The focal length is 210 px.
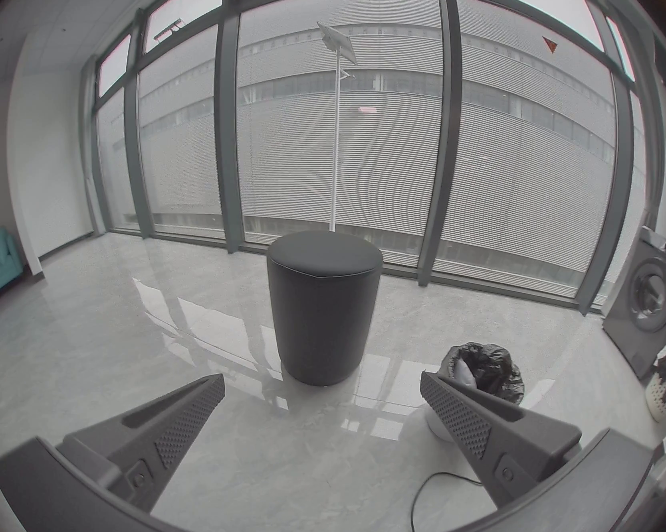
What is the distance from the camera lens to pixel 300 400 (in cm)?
59.0

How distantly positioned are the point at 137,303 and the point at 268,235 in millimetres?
1052

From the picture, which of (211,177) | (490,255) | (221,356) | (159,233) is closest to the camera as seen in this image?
(221,356)

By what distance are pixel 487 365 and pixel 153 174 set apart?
2883mm

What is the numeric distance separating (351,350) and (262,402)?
33.9 centimetres

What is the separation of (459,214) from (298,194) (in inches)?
41.67

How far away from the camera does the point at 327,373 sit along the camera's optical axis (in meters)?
0.600

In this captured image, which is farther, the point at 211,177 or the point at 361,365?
the point at 211,177

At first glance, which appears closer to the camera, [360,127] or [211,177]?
[360,127]

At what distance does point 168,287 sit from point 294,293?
1130 mm

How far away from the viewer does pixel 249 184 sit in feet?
4.748

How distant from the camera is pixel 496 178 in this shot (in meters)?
0.991

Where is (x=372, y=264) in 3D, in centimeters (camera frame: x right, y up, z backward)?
(9.5, 0.4, -49.5)

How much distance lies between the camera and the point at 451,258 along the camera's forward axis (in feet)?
4.219

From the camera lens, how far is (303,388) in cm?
63.2

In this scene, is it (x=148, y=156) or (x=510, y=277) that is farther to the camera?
(x=148, y=156)

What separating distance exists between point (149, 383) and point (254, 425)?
17.84 inches

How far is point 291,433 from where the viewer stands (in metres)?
0.487

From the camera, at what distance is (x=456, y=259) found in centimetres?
128.0

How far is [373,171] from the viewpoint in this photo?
3.913 ft

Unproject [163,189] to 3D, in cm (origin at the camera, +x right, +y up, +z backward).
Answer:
(-172.9, 80.9, -166.8)

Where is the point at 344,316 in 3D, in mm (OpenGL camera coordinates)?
(29, -123, -497)

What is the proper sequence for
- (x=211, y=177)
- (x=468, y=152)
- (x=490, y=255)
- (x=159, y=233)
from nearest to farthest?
(x=468, y=152) → (x=490, y=255) → (x=211, y=177) → (x=159, y=233)
